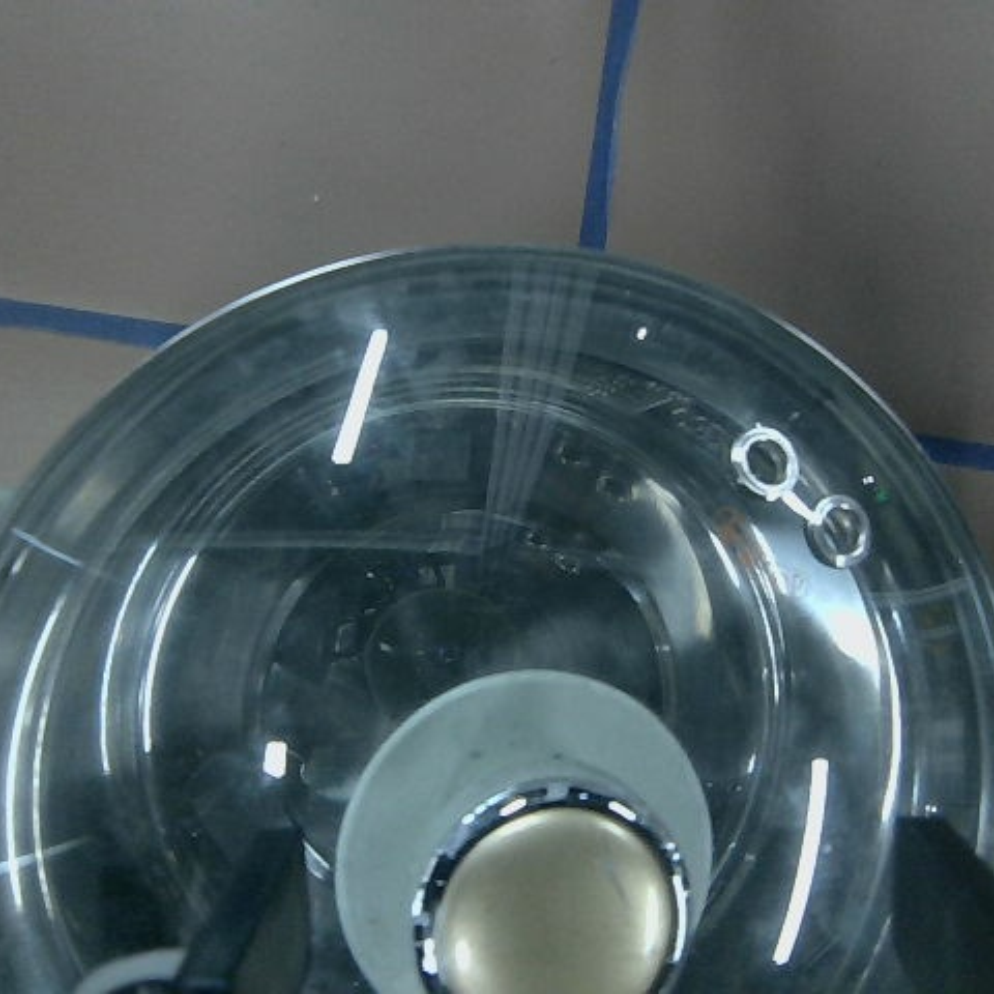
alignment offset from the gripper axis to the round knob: 0.006 m to the left; 0.004 m down.
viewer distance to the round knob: 0.148 m.
